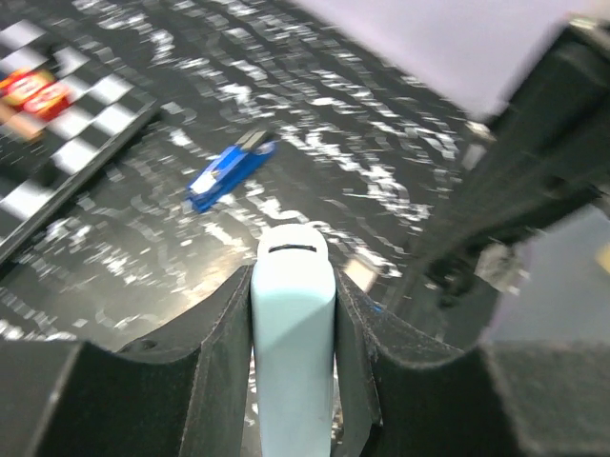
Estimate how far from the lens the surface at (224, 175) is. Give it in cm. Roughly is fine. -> About 46 cm from the camera.
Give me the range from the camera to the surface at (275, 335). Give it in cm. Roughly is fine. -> Looks like 12 cm.
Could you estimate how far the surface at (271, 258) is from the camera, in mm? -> 122 mm or so.
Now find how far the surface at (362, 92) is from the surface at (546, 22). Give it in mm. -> Around 288 mm.
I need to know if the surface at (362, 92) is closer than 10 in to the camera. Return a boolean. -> False
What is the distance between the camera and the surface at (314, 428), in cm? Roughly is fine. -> Depth: 14 cm.
